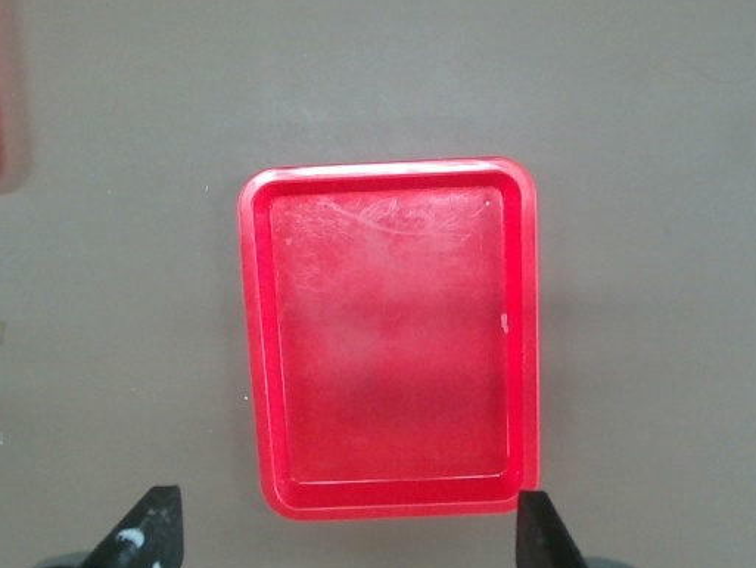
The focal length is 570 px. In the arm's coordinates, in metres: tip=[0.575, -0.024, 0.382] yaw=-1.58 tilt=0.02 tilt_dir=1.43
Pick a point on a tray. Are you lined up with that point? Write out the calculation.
Tray: at (389, 337)
Where the gripper would land: (386, 310)
Gap right in the image ≈ 0.002 m
Gap up in the image ≈ -0.025 m
Image right, in the arm's axes = (cos(yaw), sin(yaw)) = (cos(-1.58), sin(-1.58)) = (-0.009, -1.000)
Image up, in the arm's axes = (-sin(yaw), cos(yaw)) = (1.000, -0.009)
Move = gap right · image right + gap up · image up = 0.002 · (-0.009, -1.000) + (-0.025) · (1.000, -0.009) = (-0.025, -0.002) m
New position = tip + move = (0.575, -0.024) + (-0.025, -0.002) = (0.550, -0.026) m
Length of the move = √((-0.025)² + (-0.002)²) = 0.025 m
Lined up (within 0.02 m)? 0.025 ≥ 0.02, so no
